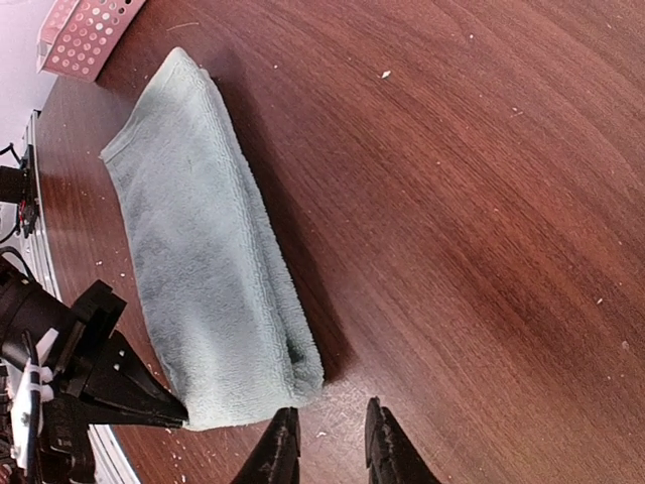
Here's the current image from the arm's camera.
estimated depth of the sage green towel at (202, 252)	205 millimeters
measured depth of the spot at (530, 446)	125 millimeters
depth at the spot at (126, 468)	267 millimeters
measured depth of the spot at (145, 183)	238 millimeters
